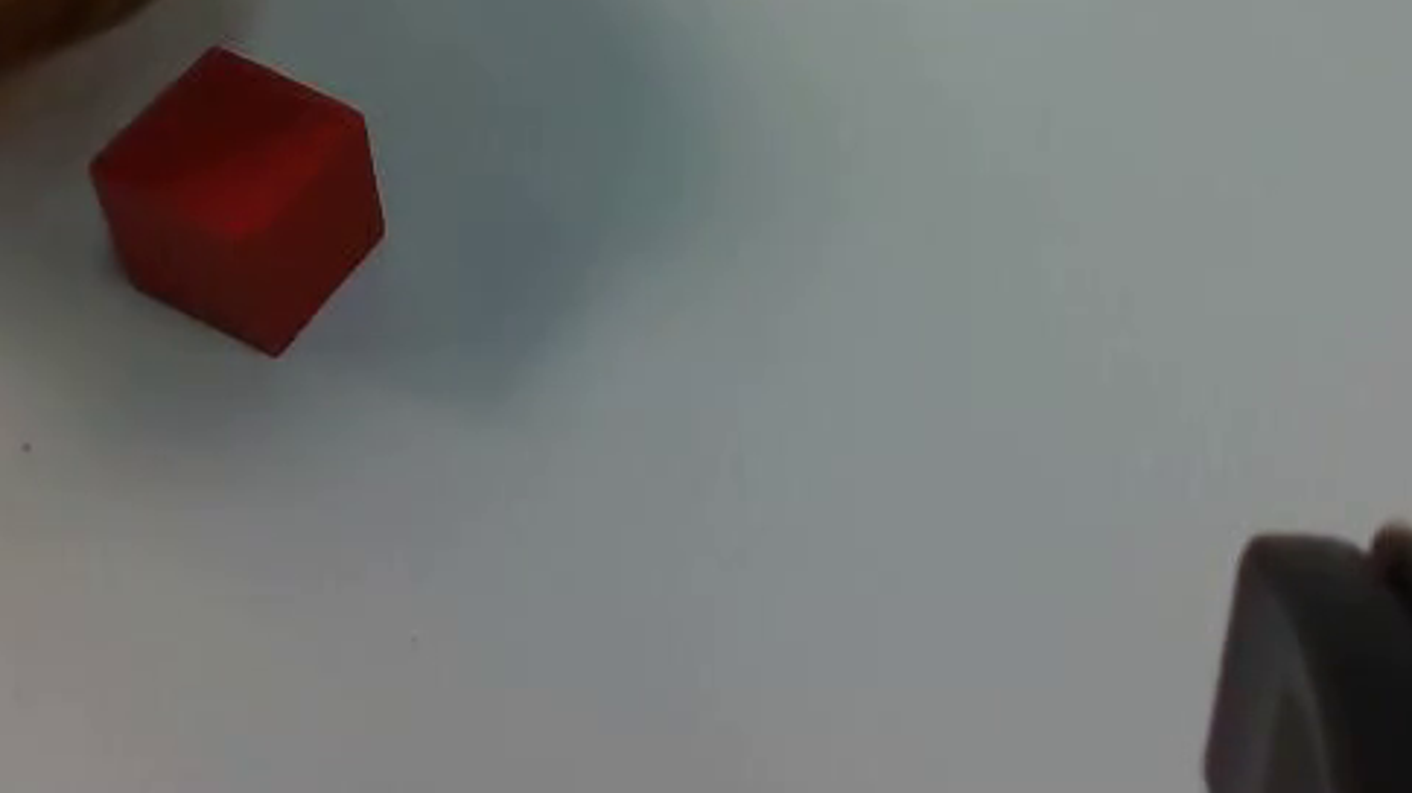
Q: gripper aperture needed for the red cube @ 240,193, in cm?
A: 6.7 cm.
